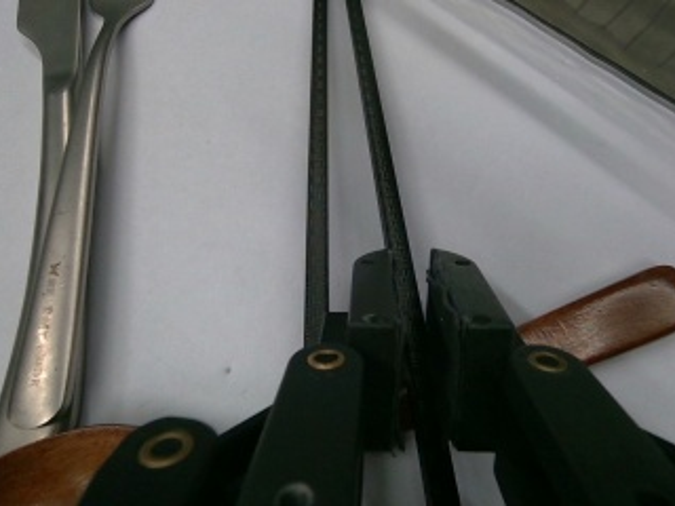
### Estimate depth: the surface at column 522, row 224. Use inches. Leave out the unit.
4.7

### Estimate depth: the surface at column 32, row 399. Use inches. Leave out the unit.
4.2

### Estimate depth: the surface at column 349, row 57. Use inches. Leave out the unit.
5.7

